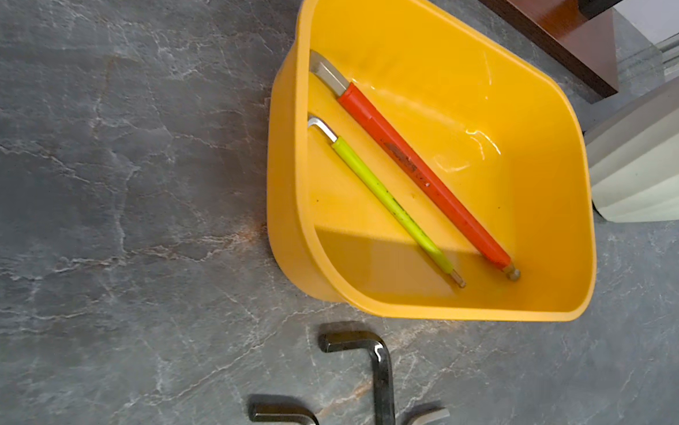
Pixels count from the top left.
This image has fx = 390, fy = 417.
Estimate how far from the lens the spot at pixel (x=466, y=295) is. No need to be exact. Use a full sentence.

The distance between the lens and the spot at pixel (x=466, y=295) is 28 cm.

The red-sleeved hex key near (x=424, y=176) closer than the spot at pixel (x=90, y=62)?

No.

what is distance of the spot at pixel (x=368, y=186) to the camera
No need to be exact. Use a full sentence.

From the viewpoint of this photo, the spot at pixel (x=368, y=186) is 26 cm away.

Now find how far the red-sleeved hex key near (x=424, y=176) is from the spot at pixel (x=466, y=295). No need to be exact. Use a full sentence.

In the real scene, the spot at pixel (x=466, y=295) and the red-sleeved hex key near (x=424, y=176) are separated by 9 cm, point to point.

